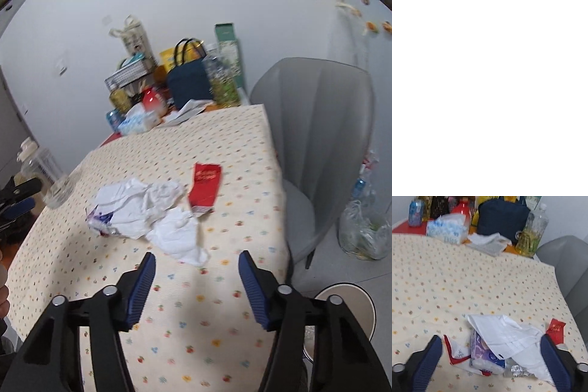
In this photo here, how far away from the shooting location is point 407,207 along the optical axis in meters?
0.81

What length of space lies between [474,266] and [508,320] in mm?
228

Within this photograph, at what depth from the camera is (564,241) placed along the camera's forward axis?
0.69m

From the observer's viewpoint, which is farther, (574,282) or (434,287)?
(574,282)

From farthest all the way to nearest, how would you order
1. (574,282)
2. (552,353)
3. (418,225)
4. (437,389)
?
(574,282) > (418,225) > (437,389) > (552,353)

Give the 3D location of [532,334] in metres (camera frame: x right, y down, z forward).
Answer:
(0.077, 0.073, 0.271)

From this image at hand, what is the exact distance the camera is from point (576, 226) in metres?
0.95

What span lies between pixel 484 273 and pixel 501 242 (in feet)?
0.90

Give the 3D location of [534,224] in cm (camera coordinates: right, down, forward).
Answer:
(17.1, -27.0, 55.1)

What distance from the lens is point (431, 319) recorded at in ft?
0.89

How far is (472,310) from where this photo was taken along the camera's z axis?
318mm

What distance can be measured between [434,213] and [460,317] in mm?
665

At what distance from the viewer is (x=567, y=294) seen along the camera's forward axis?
69.5 cm

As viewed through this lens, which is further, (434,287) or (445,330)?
(434,287)

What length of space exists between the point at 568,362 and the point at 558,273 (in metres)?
0.71

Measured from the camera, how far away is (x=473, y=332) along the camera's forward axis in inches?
9.92

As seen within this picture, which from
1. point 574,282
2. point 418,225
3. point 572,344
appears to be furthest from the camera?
point 574,282

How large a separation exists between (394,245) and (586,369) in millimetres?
551

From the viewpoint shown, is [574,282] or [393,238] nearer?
[393,238]

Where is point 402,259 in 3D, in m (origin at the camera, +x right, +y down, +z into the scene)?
(-0.245, -0.097, 0.384)

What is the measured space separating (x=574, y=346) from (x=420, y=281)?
1.275ft

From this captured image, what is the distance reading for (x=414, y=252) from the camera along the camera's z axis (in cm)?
42.3

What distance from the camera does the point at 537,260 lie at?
2.146 feet
